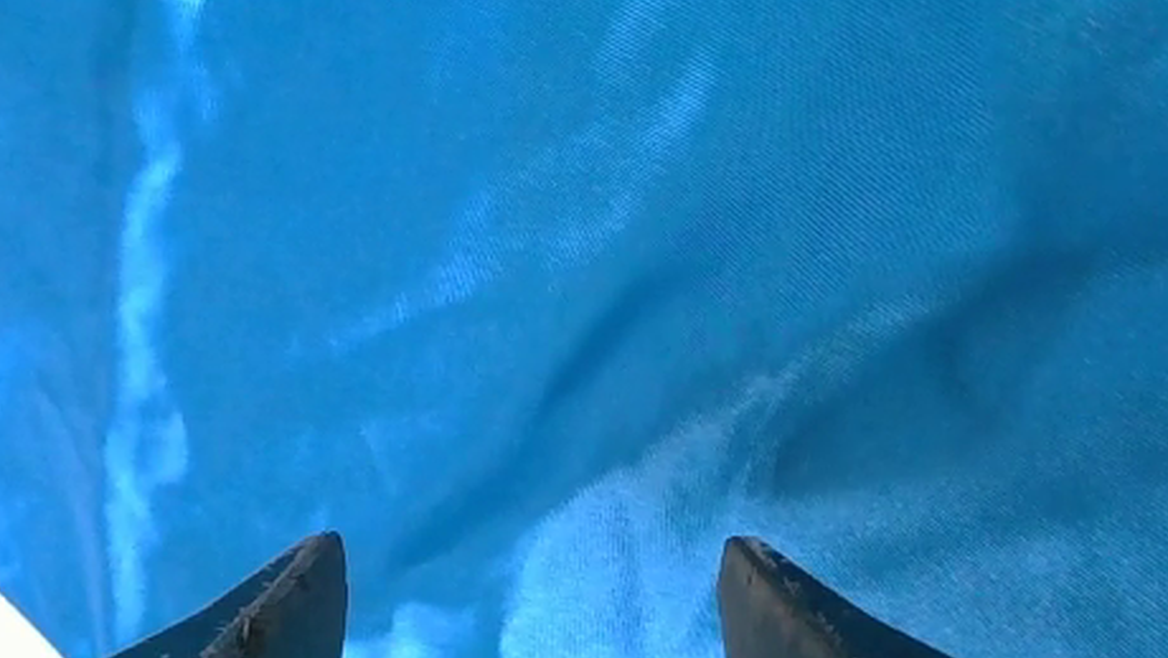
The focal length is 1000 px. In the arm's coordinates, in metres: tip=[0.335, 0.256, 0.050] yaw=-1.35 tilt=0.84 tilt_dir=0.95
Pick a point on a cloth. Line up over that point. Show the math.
Cloth: pixel (542, 212)
Where the gripper would land: (646, 491)
Error right in the picture ~ -0.020 m
Error up in the picture ~ 0.048 m
Picture right, in the arm's axes = (cos(yaw), sin(yaw)) = (cos(-1.35), sin(-1.35)) = (0.219, -0.976)
Picture up, in the arm's axes = (-sin(yaw), cos(yaw)) = (0.976, 0.219)
Move = error right * picture right + error up * picture up = -0.020 * (0.219, -0.976) + 0.048 * (0.976, 0.219) = (0.042, 0.030) m
Goal = tip + move = (0.335, 0.256) + (0.042, 0.030) = (0.377, 0.286) m
Length of the move = sqrt(0.042**2 + 0.030**2) = 0.052 m
Lined up to begin with (within 0.02 m)? 0.052 >= 0.02, so no
